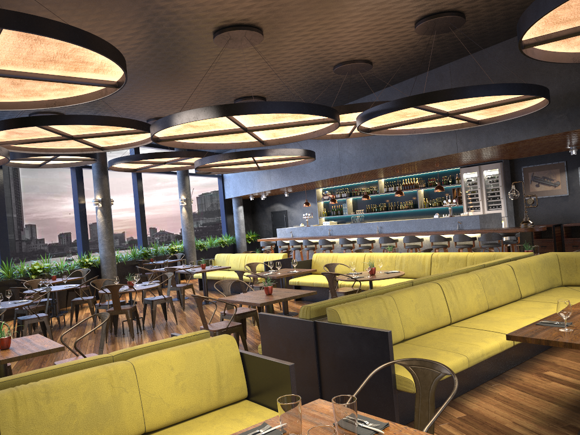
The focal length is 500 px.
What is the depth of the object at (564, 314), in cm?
345.8
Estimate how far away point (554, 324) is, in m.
3.619
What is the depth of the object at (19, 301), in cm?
789.6
